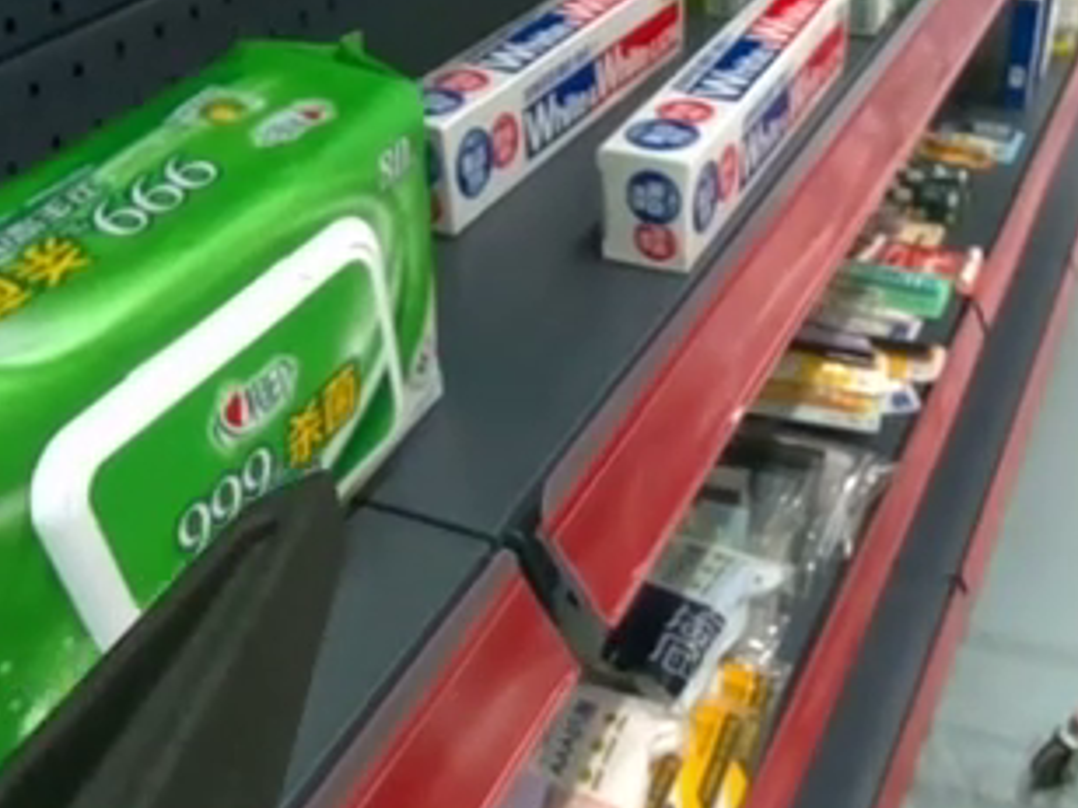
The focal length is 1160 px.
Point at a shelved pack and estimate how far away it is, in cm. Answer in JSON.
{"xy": [691, 152], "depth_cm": 39.5}
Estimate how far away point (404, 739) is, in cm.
28.1
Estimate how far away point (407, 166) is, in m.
0.304
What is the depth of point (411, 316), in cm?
32.4
